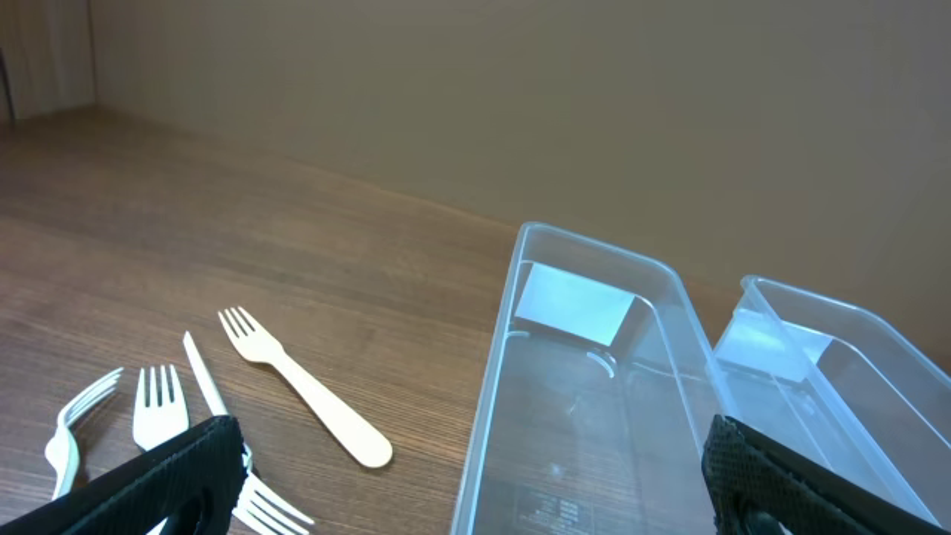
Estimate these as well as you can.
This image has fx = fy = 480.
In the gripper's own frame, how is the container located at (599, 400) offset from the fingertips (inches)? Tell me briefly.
It's 3.9 inches right, 7.5 inches down and 8.9 inches forward.
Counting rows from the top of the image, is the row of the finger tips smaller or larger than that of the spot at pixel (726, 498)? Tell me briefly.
The row number is smaller for the finger tips.
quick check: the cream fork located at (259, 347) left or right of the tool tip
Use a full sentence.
Measured against the claw, the cream fork located at (259, 347) lies left.
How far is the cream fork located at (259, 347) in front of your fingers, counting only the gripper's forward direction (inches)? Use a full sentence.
Projected onto the approach axis, the distance from the fingertips to the cream fork located at (259, 347) comes to 7.9 inches.
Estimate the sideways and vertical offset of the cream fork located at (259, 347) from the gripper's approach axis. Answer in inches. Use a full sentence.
It's 5.9 inches left and 4.8 inches down in the gripper's frame.
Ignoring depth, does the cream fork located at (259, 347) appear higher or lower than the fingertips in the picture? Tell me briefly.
In the picture, the cream fork located at (259, 347) appears higher than the fingertips.
